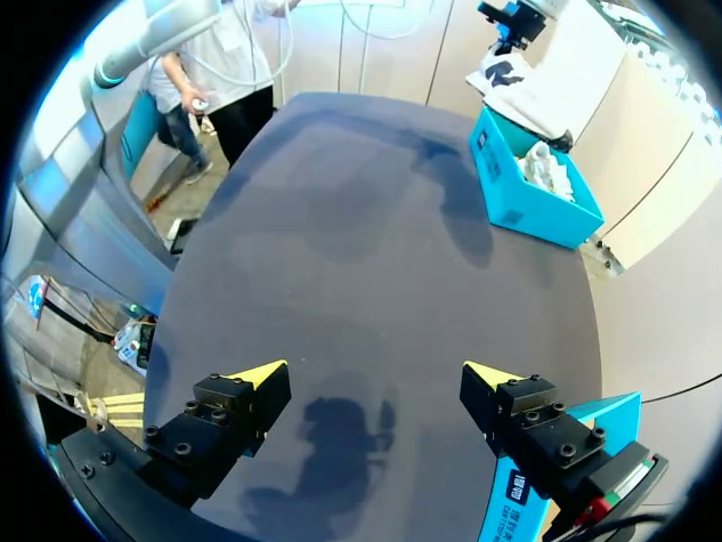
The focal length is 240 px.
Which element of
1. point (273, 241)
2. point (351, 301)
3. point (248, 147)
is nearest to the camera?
point (351, 301)

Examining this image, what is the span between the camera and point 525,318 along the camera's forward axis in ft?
1.23

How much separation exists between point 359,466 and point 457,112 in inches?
85.30

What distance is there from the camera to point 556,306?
38.9 cm

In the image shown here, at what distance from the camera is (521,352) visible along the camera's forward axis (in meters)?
0.35

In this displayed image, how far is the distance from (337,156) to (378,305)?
385mm

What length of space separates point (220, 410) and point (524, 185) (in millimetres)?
508

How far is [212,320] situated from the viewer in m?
0.35

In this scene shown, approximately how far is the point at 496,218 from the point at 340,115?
563mm

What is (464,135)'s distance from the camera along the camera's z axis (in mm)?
656

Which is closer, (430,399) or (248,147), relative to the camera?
(430,399)

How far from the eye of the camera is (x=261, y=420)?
0.267ft

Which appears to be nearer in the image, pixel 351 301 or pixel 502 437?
pixel 502 437

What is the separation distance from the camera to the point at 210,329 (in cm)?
34.2

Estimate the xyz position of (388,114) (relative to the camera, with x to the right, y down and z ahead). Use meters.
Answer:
(0.082, -0.520, 0.673)

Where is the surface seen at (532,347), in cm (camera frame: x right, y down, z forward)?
(31.8, 14.2, 34.9)

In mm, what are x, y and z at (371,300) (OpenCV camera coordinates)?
(16, 47, 382)

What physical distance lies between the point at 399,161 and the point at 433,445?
0.60 metres

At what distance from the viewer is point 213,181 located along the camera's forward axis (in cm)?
155.9

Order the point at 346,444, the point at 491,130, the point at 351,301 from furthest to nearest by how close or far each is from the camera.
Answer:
the point at 491,130
the point at 351,301
the point at 346,444

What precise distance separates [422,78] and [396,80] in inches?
8.59

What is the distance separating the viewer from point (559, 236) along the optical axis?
1.450 ft

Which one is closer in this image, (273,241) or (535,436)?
(535,436)
